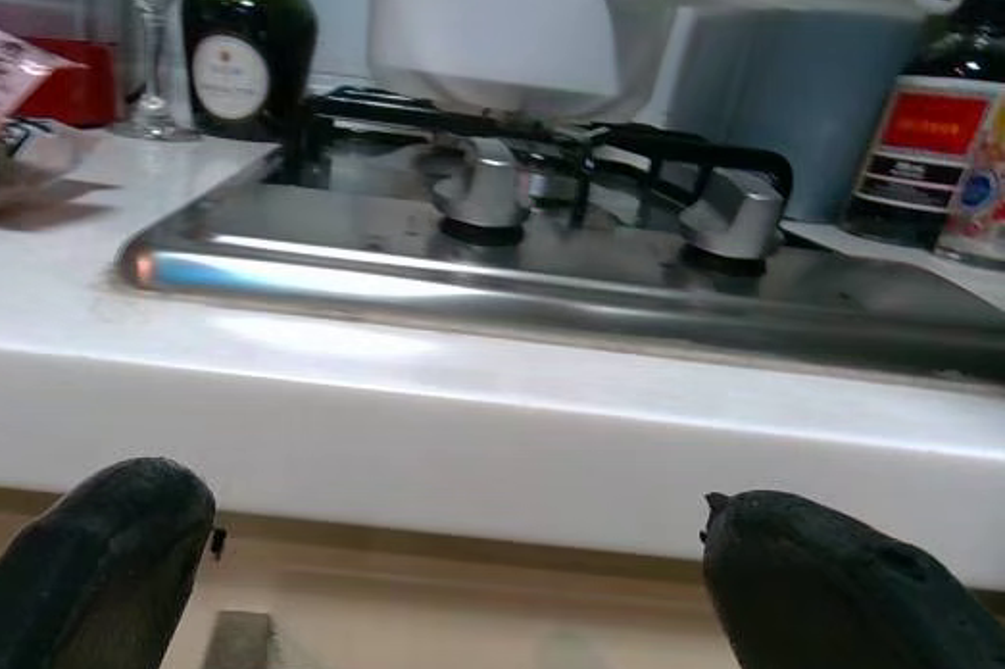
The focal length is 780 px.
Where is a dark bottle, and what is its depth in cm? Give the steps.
Location: (250, 33)
Endpoints: (189, 62), (310, 62)
Apparent size = 310 - 189 = 121 px
Actual size ~ 8.6 cm
Distance = focal length * actual size / apparent size = 780 * 8.6 / 121 = 55.4 cm
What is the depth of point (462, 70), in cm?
43.5
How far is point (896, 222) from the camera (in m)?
0.48
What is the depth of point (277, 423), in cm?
17.5
